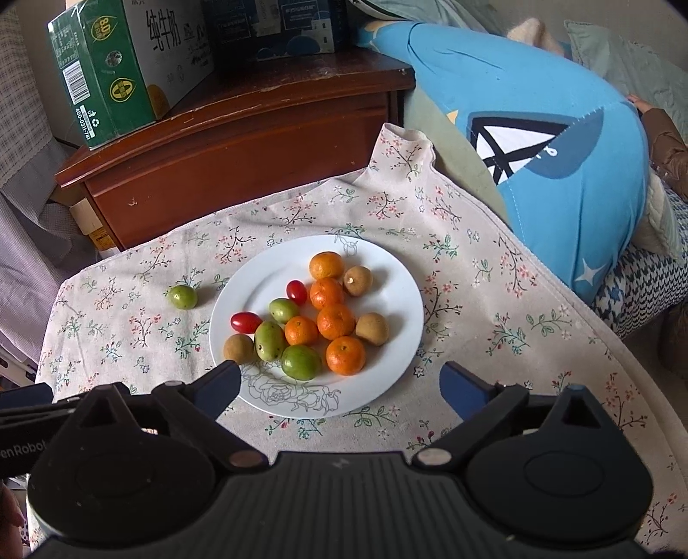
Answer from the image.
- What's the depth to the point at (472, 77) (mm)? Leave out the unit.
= 214
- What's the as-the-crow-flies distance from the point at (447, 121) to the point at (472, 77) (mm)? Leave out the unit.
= 69
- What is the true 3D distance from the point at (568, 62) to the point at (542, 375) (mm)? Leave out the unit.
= 253
